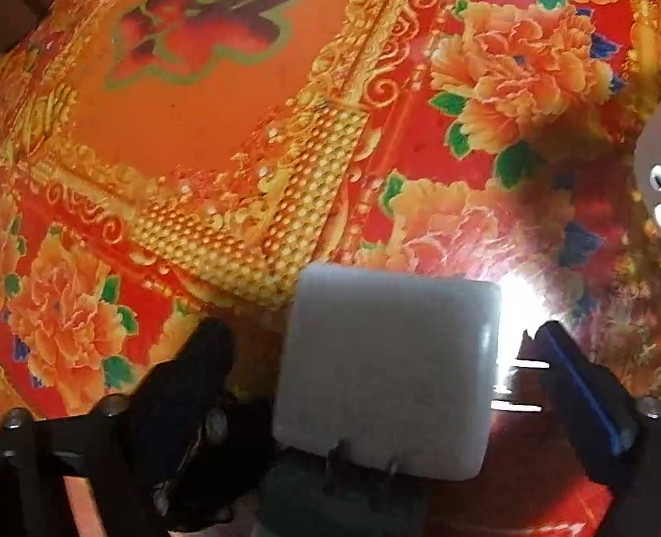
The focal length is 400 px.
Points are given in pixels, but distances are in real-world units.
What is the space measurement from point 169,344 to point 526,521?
0.152 metres

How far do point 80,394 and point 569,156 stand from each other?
242 millimetres

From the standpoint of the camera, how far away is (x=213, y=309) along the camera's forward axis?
0.151 metres

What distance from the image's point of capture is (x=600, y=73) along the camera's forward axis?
0.132 m

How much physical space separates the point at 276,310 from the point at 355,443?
6.4 cm

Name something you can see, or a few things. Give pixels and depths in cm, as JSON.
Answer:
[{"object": "teal-grey charger", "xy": [327, 534], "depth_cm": 8.7}, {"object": "white charger", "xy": [385, 374], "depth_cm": 9.6}, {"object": "red floral tablecloth", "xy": [198, 115], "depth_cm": 17.1}]

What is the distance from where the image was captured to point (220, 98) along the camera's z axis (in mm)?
170

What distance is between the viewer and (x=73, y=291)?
0.169 metres

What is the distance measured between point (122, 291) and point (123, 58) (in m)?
0.143

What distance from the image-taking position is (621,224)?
121mm

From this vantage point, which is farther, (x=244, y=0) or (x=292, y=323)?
(x=244, y=0)

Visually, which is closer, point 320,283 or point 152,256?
point 320,283

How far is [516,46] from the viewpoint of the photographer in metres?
0.143

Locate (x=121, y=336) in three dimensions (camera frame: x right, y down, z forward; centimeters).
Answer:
(-9.3, 3.2, 15.8)

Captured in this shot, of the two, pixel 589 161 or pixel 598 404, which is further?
pixel 589 161

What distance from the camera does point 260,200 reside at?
0.507 feet

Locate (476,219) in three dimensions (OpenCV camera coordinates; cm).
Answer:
(5.2, -1.7, 13.5)

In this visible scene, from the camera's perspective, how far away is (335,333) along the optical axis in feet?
0.332
